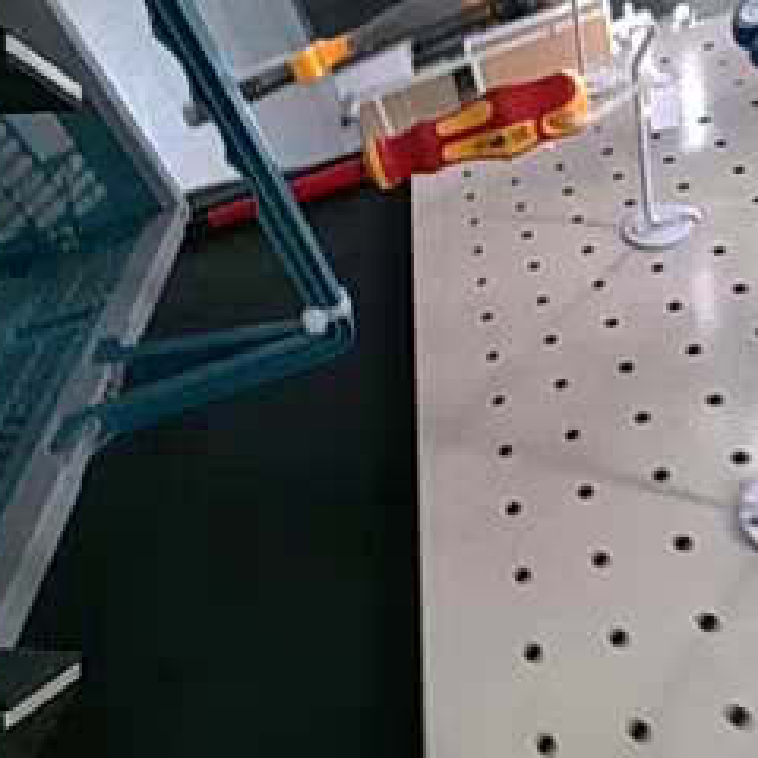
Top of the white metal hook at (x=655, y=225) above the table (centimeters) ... 10.3
